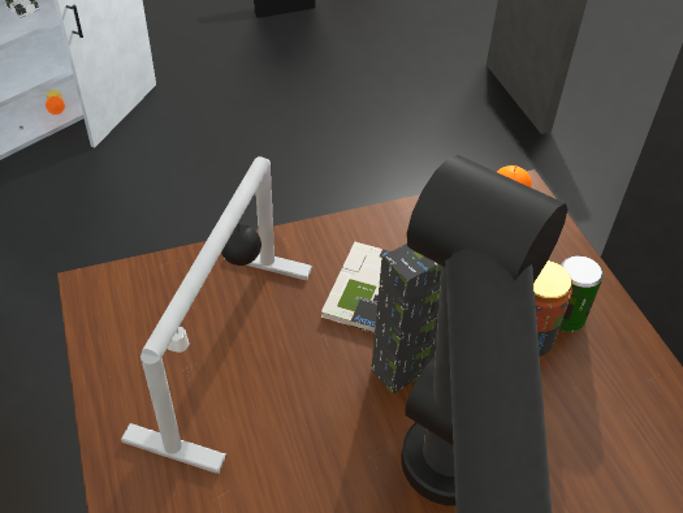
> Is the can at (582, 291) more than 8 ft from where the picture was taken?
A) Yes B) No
B)
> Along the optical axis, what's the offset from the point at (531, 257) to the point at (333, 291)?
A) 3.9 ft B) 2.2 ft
B)
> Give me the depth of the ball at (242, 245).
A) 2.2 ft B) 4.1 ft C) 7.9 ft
B)
